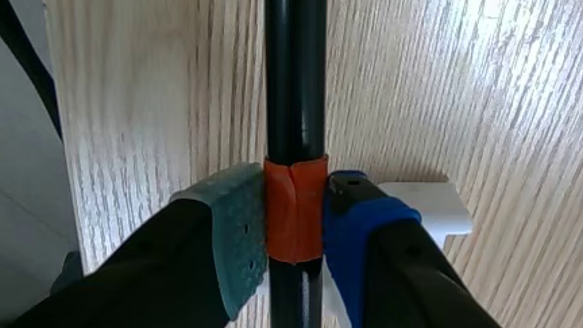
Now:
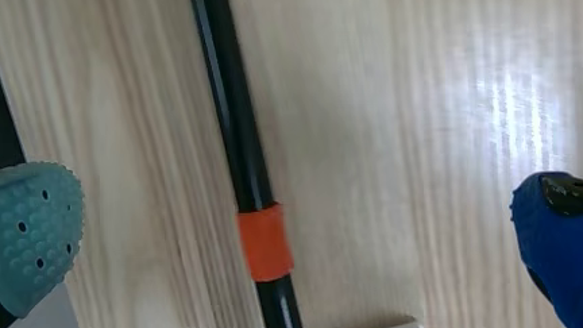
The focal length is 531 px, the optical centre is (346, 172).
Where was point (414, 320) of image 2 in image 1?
[448, 180]
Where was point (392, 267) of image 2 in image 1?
[447, 118]
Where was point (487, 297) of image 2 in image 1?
[526, 176]
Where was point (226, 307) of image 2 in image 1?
[248, 114]
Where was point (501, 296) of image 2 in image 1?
[540, 178]
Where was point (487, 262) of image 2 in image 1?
[543, 140]
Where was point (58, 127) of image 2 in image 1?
out of view
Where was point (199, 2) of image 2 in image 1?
out of view
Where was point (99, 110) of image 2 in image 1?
out of view
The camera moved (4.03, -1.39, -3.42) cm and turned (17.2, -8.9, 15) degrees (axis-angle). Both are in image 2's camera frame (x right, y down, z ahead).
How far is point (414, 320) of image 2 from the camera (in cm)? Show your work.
In image 1: (448, 180)
Lens distortion: small
Corrected for the turn = (448, 180) rotated by (-17.2, 8.9, -15) degrees = (564, 306)
Disparity in x = 564 - 414 = 150 px
Pixels from centre = 564 - 346 = 218 px
Depth = (focal length * move right - pixels from centre * move ahead) / disparity = (531 * 4.03 - 218 * (-3.42)) / 150 = (2139.93 - (-745.56)) / 150 = 2885.49 / 150 = 19.2 cm
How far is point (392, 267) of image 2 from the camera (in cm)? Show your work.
In image 1: (447, 118)
Lens distortion: small
Corrected for the turn = (447, 118) rotated by (-17.2, 8.9, -15) degrees = (539, 241)
Disparity in x = 539 - 392 = 147 px
Pixels from centre = 539 - 346 = 193 px
Depth = (focal length * move right - pixels from centre * move ahead) / disparity = (531 * 4.03 - 193 * (-3.42)) / 147 = (2139.93 - (-660.06)) / 147 = 2799.99 / 147 = 19.0 cm
